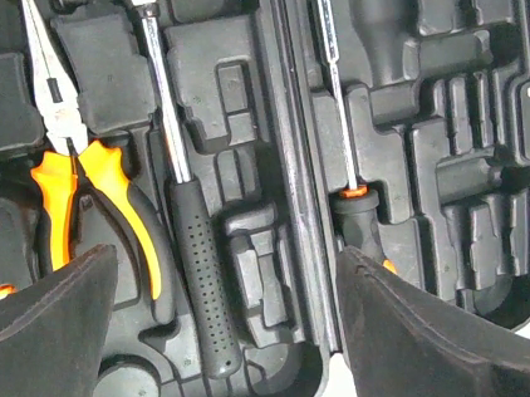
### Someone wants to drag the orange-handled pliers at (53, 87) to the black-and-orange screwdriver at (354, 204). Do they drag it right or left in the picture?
Right

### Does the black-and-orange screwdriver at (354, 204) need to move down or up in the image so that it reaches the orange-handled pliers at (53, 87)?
Up

